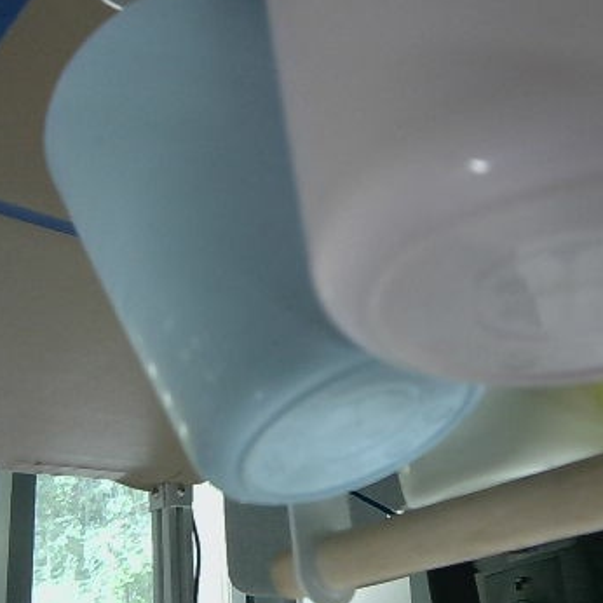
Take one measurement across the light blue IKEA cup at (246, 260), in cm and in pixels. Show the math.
Actual span ≈ 9.9 cm
Opposite edges: (116, 16), (365, 482)
Span in the image = √((365 − 116)² + (482 − 16)²) = 528 px
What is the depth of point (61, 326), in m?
0.454
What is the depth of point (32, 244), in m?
0.371
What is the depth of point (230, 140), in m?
0.132
